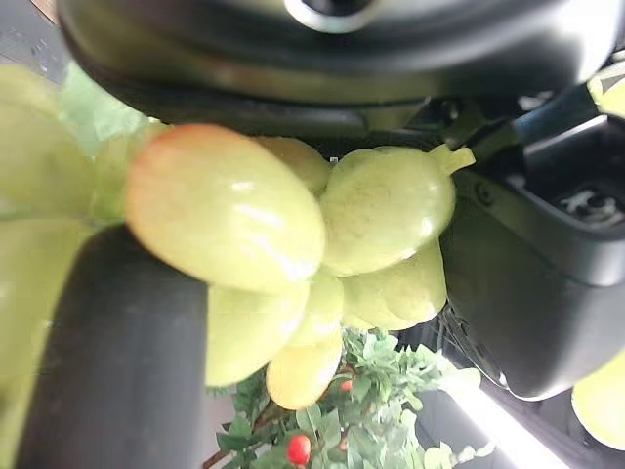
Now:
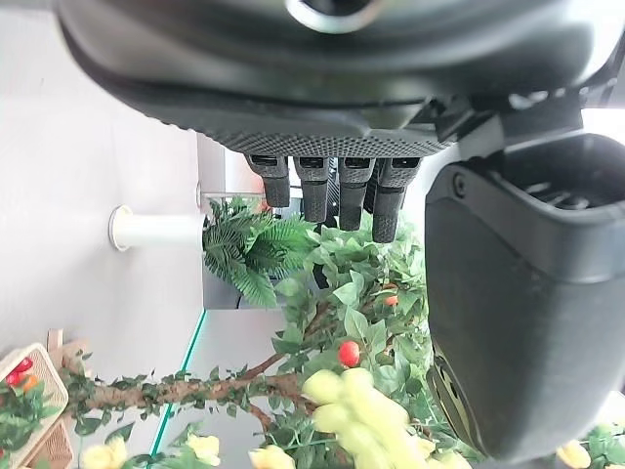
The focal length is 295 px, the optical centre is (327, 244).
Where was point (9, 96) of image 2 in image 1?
out of view
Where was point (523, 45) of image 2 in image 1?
on the gripper
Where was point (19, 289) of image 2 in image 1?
out of view
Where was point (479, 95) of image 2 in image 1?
on the gripper
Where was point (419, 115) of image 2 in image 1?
on the gripper
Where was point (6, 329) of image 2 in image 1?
out of view
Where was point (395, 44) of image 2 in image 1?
on the gripper
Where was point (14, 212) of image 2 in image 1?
out of view
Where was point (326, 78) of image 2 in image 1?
on the gripper
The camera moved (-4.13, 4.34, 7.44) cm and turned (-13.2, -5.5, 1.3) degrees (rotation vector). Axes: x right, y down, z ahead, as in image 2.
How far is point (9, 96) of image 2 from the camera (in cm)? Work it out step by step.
Match in image 1: out of view, so can't triangulate
Depth ≈ 90.3 cm
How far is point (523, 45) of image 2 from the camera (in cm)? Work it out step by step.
Match in image 1: it moves with the camera, so can't triangulate
Depth ≈ 4.3 cm
